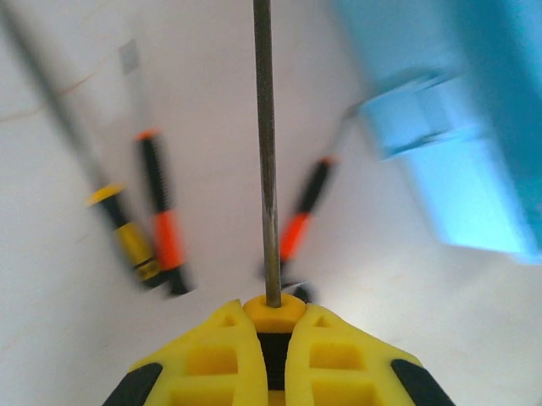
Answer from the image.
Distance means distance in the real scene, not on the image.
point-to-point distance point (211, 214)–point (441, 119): 15.9 cm
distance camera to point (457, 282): 30.2 cm
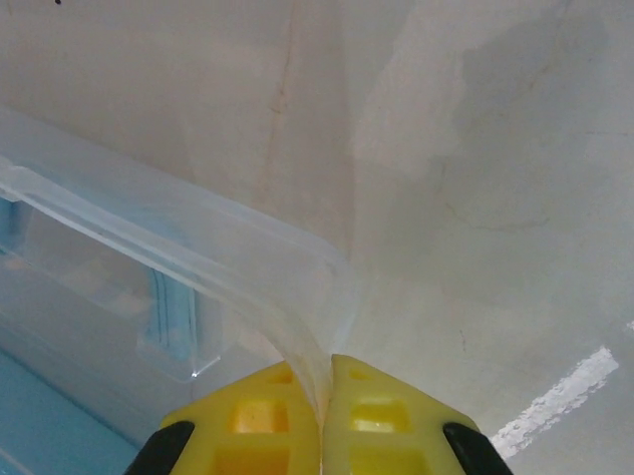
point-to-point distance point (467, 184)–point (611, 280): 4.0 cm
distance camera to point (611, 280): 9.3 cm
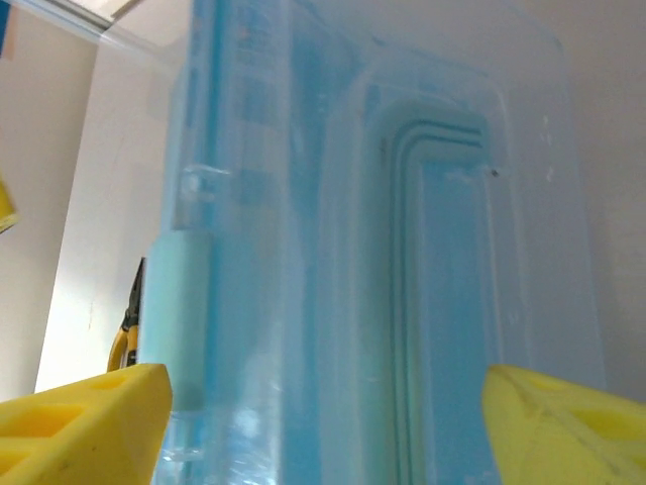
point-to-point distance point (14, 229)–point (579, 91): 85.1 cm
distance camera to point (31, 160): 71.7 cm
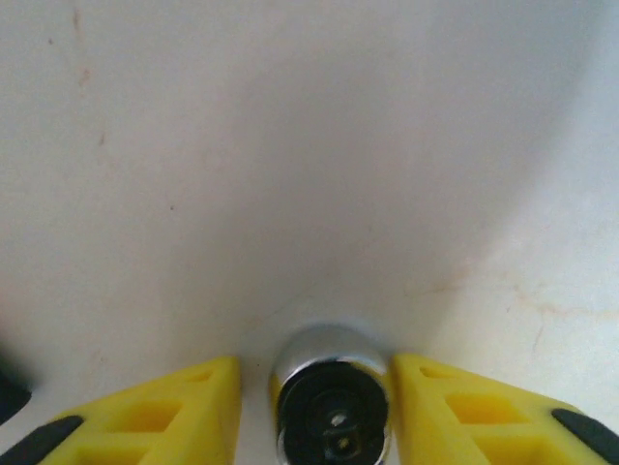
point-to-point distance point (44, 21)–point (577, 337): 13.0 cm
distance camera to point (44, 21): 6.9 cm
